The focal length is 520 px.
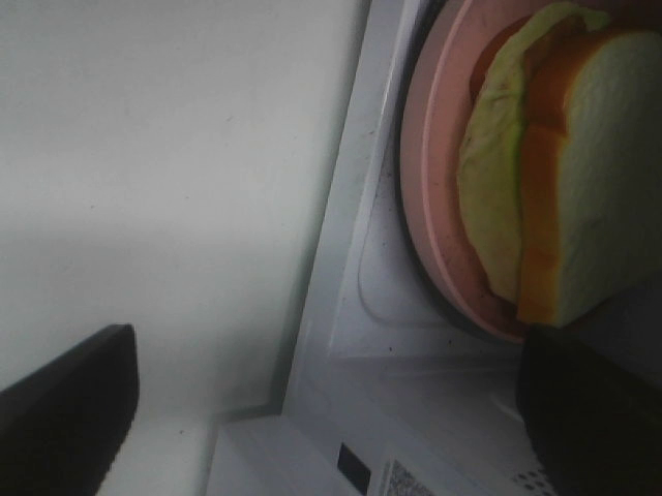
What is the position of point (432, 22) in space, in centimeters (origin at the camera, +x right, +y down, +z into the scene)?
(5.0, -10.0, 25.4)

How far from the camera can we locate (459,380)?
269 millimetres

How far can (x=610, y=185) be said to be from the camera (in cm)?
25.3

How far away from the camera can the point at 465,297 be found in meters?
0.250

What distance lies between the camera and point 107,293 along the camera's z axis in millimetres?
241

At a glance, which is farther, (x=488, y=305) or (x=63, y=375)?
(x=488, y=305)

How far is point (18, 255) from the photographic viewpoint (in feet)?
0.719

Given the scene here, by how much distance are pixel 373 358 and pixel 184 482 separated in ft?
0.404

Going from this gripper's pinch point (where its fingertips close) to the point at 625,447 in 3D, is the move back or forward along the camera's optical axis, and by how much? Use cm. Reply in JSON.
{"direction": "back", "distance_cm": 3.7}

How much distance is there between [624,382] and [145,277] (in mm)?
211

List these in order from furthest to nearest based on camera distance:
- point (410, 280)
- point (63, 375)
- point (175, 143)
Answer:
point (410, 280), point (175, 143), point (63, 375)

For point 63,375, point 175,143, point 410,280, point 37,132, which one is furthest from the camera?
point 410,280

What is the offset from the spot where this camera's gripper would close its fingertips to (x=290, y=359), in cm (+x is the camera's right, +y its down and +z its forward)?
(-2.4, 4.6, 18.1)

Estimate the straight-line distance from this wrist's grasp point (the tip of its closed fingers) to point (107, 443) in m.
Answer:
0.049

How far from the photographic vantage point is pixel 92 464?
0.323 ft

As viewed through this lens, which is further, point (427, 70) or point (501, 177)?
point (501, 177)

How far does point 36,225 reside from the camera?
0.221 meters

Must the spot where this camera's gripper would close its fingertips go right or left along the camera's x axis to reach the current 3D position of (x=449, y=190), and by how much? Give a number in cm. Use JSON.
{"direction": "right", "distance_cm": 5.9}

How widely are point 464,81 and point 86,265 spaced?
197mm

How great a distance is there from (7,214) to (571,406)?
21.6 cm

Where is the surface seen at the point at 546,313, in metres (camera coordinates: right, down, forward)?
(0.106, 0.042, 0.255)

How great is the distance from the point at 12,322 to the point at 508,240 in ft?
0.755

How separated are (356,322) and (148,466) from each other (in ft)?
0.428

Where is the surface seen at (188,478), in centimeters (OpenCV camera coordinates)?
(-7.7, 13.6, 28.2)

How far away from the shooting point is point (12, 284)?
0.220m

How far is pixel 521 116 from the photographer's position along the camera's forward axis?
0.814 ft

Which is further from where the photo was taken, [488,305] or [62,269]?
[488,305]
